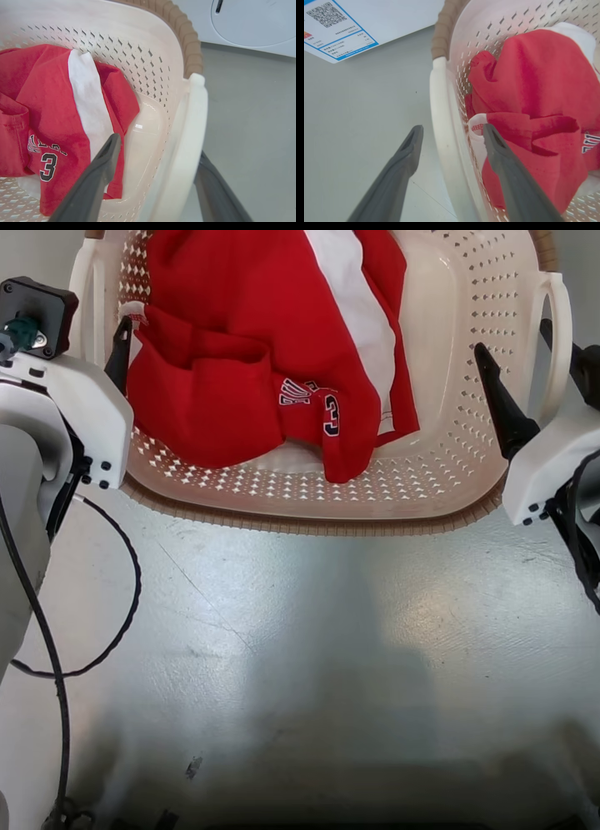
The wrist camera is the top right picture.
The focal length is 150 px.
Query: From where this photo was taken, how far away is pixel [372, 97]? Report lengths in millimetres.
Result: 238 millimetres
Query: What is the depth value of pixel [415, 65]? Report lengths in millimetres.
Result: 228 millimetres
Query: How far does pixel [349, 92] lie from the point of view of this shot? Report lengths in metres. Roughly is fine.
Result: 0.24 metres
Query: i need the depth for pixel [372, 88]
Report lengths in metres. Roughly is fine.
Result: 0.24 metres
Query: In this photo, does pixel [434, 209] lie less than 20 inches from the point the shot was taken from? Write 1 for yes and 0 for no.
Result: 1
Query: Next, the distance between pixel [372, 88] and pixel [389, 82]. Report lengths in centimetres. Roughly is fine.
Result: 3 centimetres
